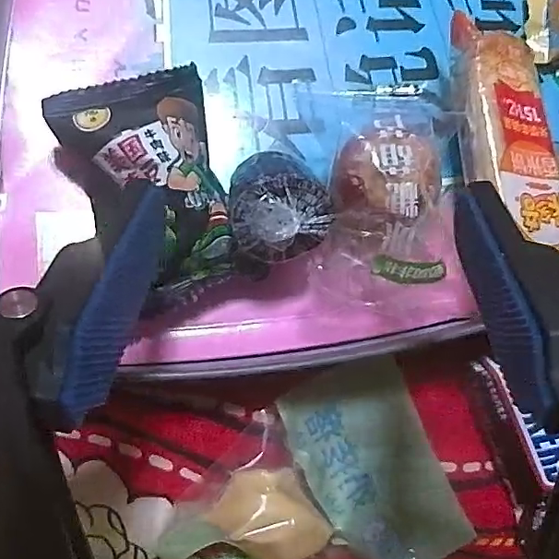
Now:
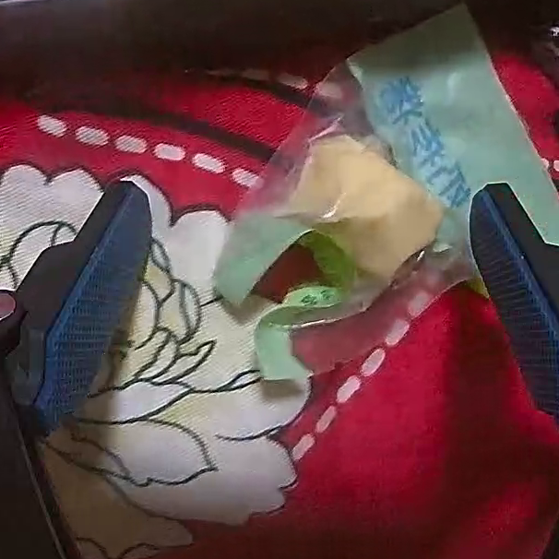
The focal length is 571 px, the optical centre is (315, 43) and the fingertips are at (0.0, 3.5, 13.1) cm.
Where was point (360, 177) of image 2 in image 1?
[263, 510]
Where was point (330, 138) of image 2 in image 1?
[250, 471]
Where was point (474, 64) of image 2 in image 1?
[395, 397]
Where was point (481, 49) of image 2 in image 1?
[403, 388]
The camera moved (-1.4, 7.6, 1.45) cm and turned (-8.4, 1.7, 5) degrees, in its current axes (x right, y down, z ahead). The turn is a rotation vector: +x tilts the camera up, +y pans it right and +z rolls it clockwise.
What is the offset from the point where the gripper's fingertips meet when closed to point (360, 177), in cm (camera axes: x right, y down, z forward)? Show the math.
Match in image 1: (263, 510)
Lens distortion: too large to triangulate
Depth ≈ 11.1 cm
Right of the camera = (x − centre x) × depth / focal length = (360 − 315) × 11.1 / 571 = 0.9 cm
Down from the camera = (y − centre y) × depth / focal length = (177 − 43) × 11.1 / 571 = 2.6 cm
From the fingertips = (right, down, depth) − fingertips = (0.9, 2.6, 11.1) − (0.0, 3.5, 13.1) = (0.9, -0.9, -2.0) cm
Between the fingers? maybe
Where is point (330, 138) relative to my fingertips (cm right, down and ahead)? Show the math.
Match in image 1: (250, 471)
Lens distortion: too large to triangulate
Depth ≈ 12.2 cm
Right of the camera = (x − centre x) × depth / focal length = (330 − 315) × 12.2 / 571 = 0.3 cm
Down from the camera = (y − centre y) × depth / focal length = (138 − 43) × 12.2 / 571 = 2.0 cm
From the fingertips = (right, down, depth) − fingertips = (0.3, 2.0, 12.2) − (0.0, 3.5, 13.1) = (0.3, -1.5, -0.9) cm
Between the fingers? maybe
